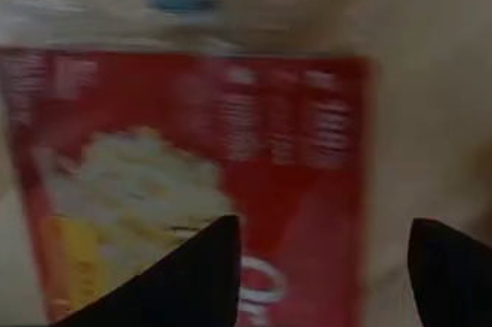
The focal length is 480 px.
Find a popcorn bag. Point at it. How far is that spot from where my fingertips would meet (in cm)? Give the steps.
Where the fingertips would meet: at (331, 239), depth ~ 11.0 cm
Popcorn bag: at (175, 129), depth ~ 11.5 cm
Forward = object depth - fingertip depth = 11.5 - 11.0 = 0.5 cm
Right of the fingertips ~ -3.7 cm
Down from the fingertips ~ -2.5 cm
Straight-line distance = sqrt(forward**2 + right**2 + down**2) = sqrt(0.5**2 + (-3.7)**2 + (-2.5)**2) = 4.5 cm
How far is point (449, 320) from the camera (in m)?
0.083
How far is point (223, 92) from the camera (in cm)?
11.0
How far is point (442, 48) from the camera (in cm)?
11.3
